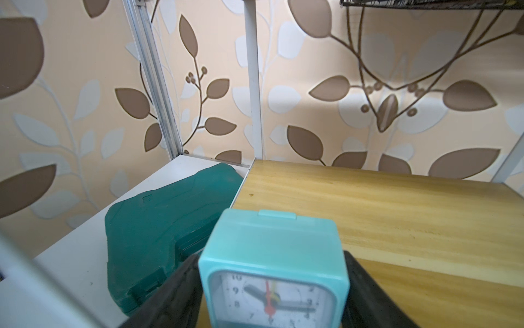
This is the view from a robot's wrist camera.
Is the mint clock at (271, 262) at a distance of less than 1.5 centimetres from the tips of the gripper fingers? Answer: no
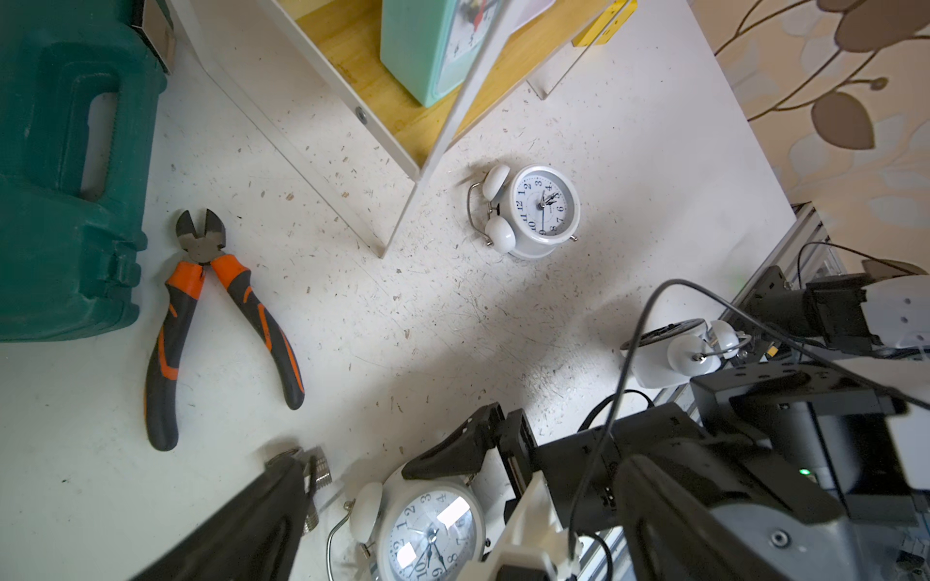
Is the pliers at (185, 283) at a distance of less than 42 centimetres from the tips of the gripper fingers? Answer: yes
